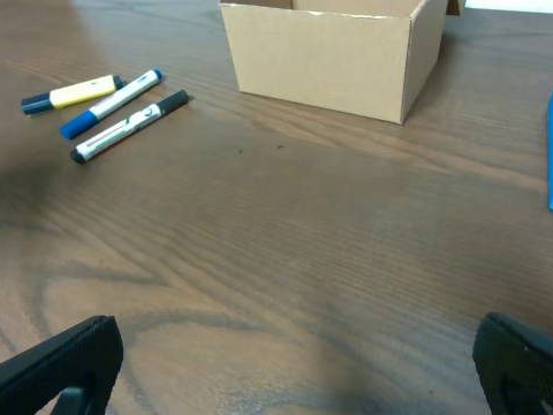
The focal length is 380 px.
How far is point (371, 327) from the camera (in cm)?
22.8
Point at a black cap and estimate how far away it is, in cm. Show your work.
Pixel: (176, 99)
Edge pixels: (160, 109), (187, 95)
Apparent size = sqrt((187 - 160)^2 + (109 - 95)^2) = 30 px
Real size ≈ 3.5 cm
Depth = focal length * real size / apparent size = 380 * 3.5 / 30 = 44.3 cm
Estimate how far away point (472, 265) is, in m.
0.249
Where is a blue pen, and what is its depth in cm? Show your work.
Pixel: (86, 120)
Edge pixels: (62, 135), (159, 73)
Apparent size = sqrt((159 - 62)^2 + (135 - 73)^2) = 115 px
Real size ≈ 13.5 cm
Depth = focal length * real size / apparent size = 380 * 13.5 / 115 = 44.6 cm
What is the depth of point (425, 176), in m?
0.309
